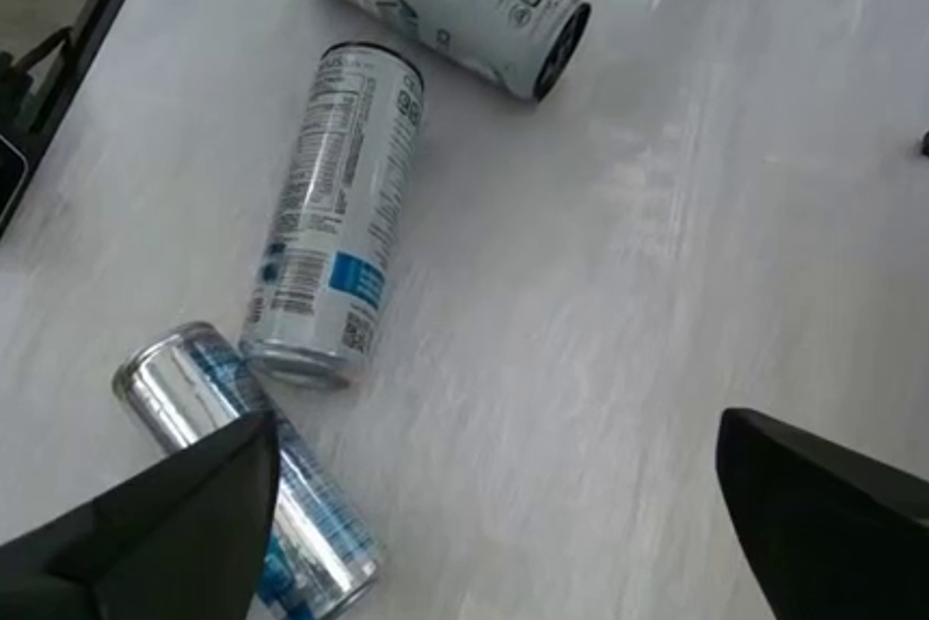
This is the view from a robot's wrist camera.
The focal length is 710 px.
Measured sideways from the fingers, the position of the blue label at x=357, y=277 is 44 millimetres left.
Measured sideways from the fingers, the position of the soda can at x=189, y=389 is 111 millimetres left.
The blue label at x=357, y=277 sits 299 millimetres from the camera.
The forward distance from the fingertips along the gripper's axis to the soda can at x=189, y=389 is 163 millimetres.
